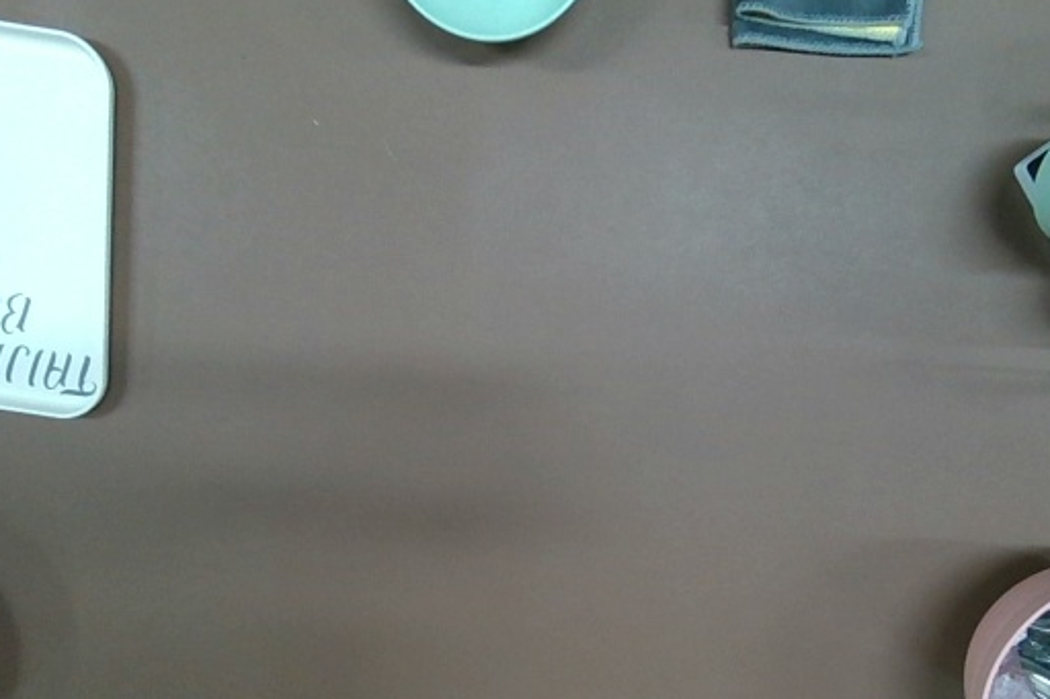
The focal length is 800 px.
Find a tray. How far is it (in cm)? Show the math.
Position in the image: (11, 103)
Edge pixels: (10, 23), (10, 408)
Size in pixels = 408 - 23 = 385 px
Physical size: about 26.6 cm
Depth = focal length * physical size / size in pixels = 800 * 26.6 / 385 = 55.3 cm
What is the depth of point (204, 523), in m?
0.61
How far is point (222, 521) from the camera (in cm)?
60.6
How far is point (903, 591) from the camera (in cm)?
60.3
